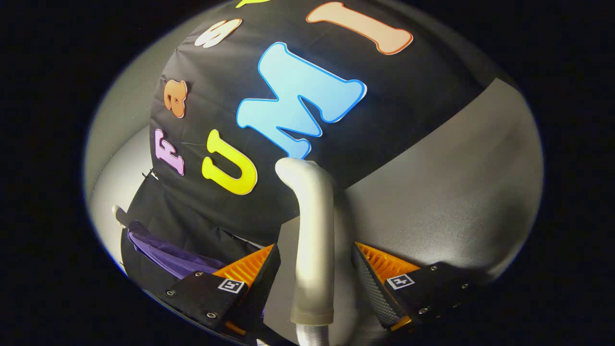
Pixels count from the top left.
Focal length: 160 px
Prompt: How far from pixel [250, 135] is pixel [366, 128] (millimeters)? Reply in plain English.
Response: About 394mm, straight-line.

Prompt: does pixel [226, 128] exceed 210mm in distance from the camera
Response: yep

Prompt: closer to camera: pixel [230, 146] or pixel [242, 243]? Reply in plain English.
Response: Pixel [230, 146] is nearer the lens.

Prompt: Pixel [218, 102] is less than 700mm from camera, true?
Response: yep

Prompt: Can you estimate how far pixel [230, 146] is from pixel [218, 102] (millimeters)? Reply in plain English.
Response: Roughly 214mm in a straight line.

Prompt: Which one is closer up, pixel [262, 173] or pixel [366, 128]? Reply in plain English.
Response: Pixel [366, 128] is nearer the lens.

Prompt: What's the range from the camera to pixel [250, 135] (millimeters)? Reply in plain English.
Response: The camera is 516mm from pixel [250, 135].

Prompt: Tell me how far it is between pixel [262, 173] and pixel [226, 128]. Answer in millimeters. Reply in plain English.
Response: About 256mm.

